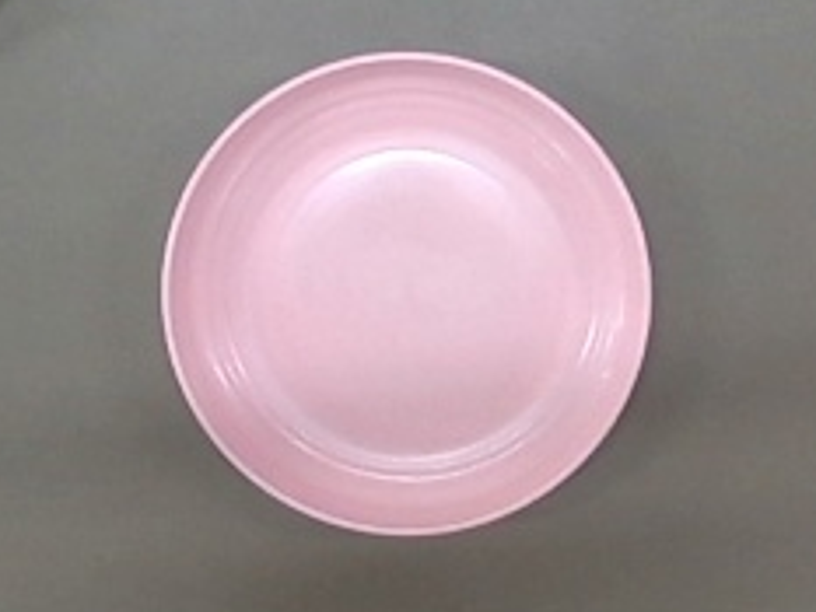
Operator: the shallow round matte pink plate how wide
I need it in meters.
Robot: 0.198
